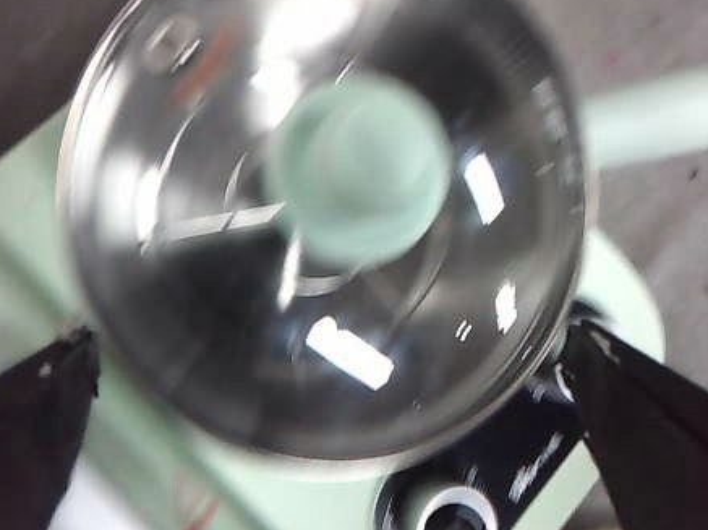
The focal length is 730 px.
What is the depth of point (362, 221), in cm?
18.4
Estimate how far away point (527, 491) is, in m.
0.297
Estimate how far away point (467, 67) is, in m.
0.233
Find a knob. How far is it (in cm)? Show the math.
Location: (358, 172)
Opposite edges: (313, 91), (411, 246)
Size in the image = √((411 - 313)² + (246 - 91)²) = 183 px
True size ≈ 4.8 cm
Depth = focal length · true size / size in the image = 730 · 4.8 / 183 = 19.1 cm
